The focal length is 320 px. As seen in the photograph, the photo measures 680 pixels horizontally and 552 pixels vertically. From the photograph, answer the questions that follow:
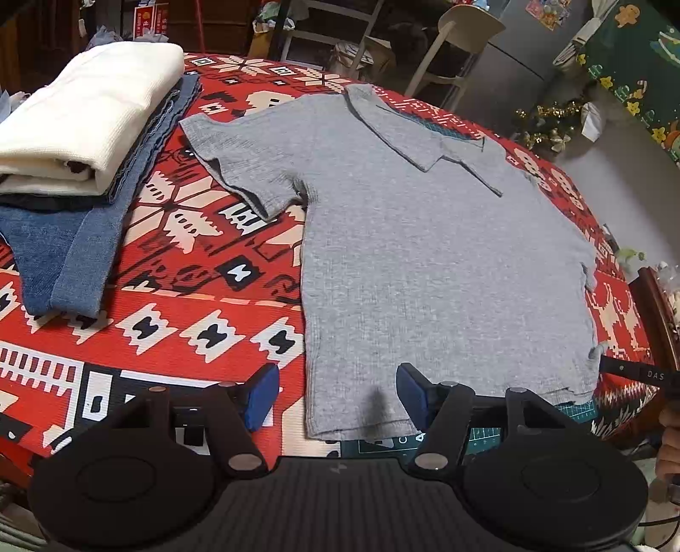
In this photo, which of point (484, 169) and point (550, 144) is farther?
point (550, 144)

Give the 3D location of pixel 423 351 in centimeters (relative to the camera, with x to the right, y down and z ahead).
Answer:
(5.9, 3.9, 21.7)

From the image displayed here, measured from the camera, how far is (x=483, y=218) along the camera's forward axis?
32.5 centimetres

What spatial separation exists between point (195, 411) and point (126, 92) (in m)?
0.255

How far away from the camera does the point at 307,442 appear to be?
0.546ft

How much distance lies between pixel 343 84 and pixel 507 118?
1.575 meters

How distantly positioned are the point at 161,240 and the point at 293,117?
0.210 metres

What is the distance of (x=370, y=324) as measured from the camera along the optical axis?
0.213m

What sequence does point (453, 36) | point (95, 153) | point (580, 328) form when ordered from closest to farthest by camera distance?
point (95, 153)
point (580, 328)
point (453, 36)

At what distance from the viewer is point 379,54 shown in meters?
1.293

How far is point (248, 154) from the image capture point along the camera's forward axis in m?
0.256

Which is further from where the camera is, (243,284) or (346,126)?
(346,126)

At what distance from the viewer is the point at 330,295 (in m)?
0.215

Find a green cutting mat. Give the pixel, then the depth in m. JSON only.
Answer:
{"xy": [484, 439], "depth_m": 0.199}

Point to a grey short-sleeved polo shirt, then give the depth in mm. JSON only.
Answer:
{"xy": [425, 255], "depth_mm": 264}

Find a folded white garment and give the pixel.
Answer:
(85, 115)

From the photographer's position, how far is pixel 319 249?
0.757ft

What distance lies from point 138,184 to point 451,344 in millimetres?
274

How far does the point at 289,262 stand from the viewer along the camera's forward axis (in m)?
0.222

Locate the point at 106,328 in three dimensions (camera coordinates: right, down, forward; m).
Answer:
(-0.144, 0.020, 0.157)
